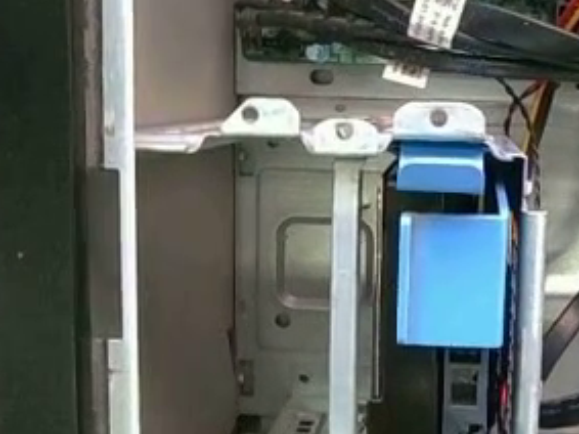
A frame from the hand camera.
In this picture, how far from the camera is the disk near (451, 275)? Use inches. 6.1 inches
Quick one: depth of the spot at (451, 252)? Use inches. 6.1 inches
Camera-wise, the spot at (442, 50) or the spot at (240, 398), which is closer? the spot at (442, 50)
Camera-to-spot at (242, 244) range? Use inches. 12.7 inches
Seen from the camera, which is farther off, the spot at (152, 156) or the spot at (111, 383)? the spot at (152, 156)
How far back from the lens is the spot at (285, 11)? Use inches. 9.9 inches
